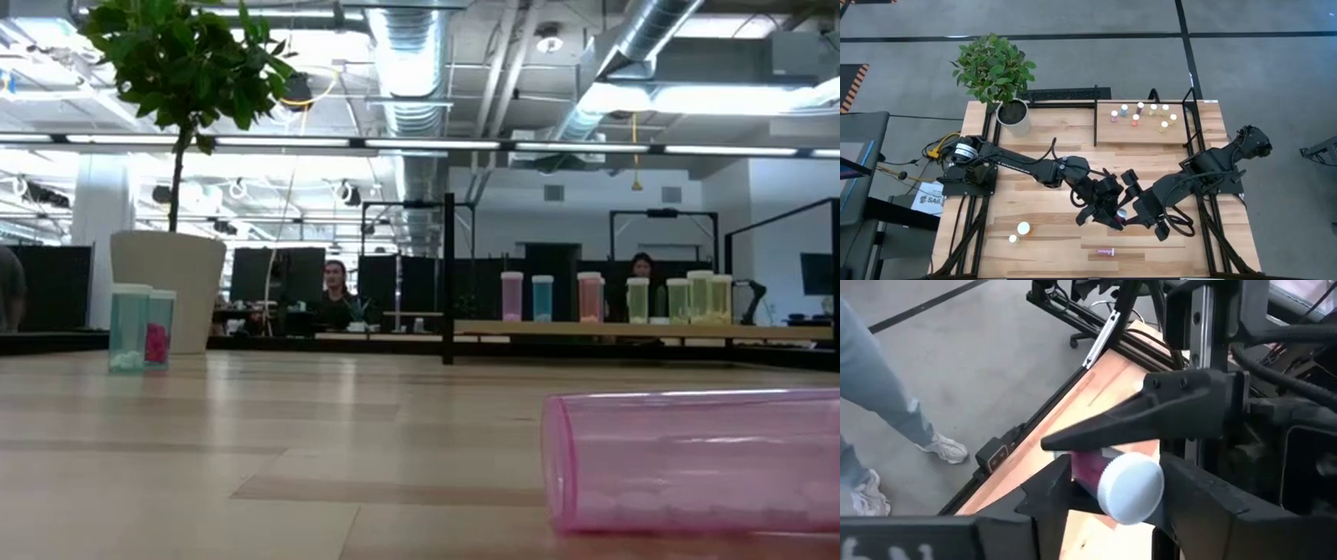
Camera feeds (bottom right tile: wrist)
[request] What lateral correction lines the TCP up with the white cap located at (1131, 486)?
[reply] Right by 0.4 centimeters.
[request] Could you estimate how far the white cap located at (1131, 486) is from the camera?
(A) 20.1 centimeters
(B) 9.3 centimeters
[reply] B
